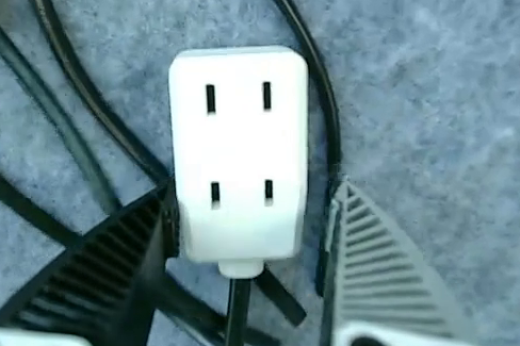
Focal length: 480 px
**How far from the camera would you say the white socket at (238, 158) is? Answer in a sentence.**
From where the picture was taken, the white socket at (238, 158) is about 110mm away.

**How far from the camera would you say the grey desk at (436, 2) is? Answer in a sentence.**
From where the picture was taken, the grey desk at (436, 2) is about 109mm away.

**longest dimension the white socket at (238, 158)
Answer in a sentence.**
The estimated length of the white socket at (238, 158) is 58mm.

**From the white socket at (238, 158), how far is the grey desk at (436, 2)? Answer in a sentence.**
The white socket at (238, 158) and the grey desk at (436, 2) sit about 57mm from each other.

